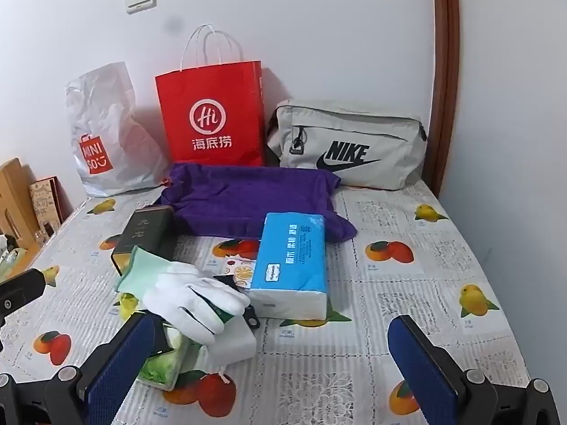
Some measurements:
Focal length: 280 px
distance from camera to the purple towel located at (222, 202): 55.9 cm
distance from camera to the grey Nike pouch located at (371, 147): 54.8 cm
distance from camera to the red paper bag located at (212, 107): 55.7 cm
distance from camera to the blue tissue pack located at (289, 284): 30.7 cm
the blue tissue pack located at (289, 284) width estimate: 8.4 cm
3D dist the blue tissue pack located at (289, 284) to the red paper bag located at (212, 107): 45.1 cm
